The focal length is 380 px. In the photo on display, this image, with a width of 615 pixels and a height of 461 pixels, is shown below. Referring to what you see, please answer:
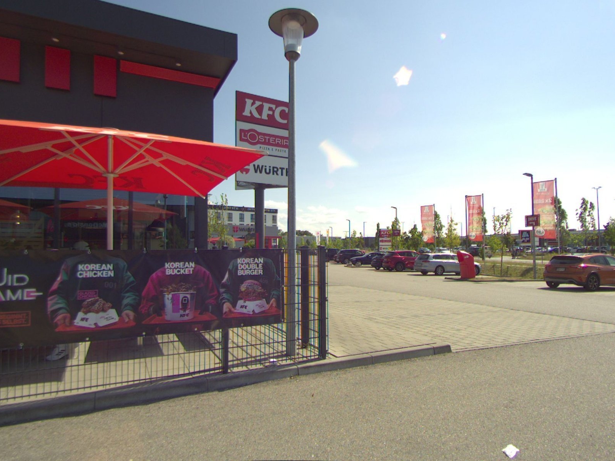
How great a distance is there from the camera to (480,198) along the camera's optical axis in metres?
34.8

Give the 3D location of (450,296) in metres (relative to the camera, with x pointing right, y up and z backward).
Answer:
(4.28, -1.90, -11.57)

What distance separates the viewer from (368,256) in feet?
132

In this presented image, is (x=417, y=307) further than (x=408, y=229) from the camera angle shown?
No

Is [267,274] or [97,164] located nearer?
[267,274]

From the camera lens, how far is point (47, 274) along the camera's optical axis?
3216mm

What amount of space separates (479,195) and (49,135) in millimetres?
35095

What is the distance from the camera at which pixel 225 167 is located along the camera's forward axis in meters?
6.47

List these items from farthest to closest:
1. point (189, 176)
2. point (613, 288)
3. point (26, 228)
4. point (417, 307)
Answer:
point (613, 288) → point (26, 228) → point (417, 307) → point (189, 176)

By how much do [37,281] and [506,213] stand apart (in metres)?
32.9

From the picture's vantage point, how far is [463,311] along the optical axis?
27.9 feet

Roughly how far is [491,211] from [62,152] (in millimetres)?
31402

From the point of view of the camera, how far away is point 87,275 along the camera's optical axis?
3.34m

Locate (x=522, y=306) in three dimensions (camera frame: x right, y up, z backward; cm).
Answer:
(535, -182, -971)

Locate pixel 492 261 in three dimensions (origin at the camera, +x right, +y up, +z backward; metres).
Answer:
(17.75, -2.86, -37.33)

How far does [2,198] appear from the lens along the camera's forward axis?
10686 millimetres

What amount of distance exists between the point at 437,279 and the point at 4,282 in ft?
58.0

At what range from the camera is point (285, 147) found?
4.68 meters

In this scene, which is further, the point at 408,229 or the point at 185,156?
the point at 408,229

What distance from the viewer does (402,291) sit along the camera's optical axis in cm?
1278

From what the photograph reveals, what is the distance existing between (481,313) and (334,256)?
129ft

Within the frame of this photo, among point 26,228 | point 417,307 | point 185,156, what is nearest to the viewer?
point 185,156

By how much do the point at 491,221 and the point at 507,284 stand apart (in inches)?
632
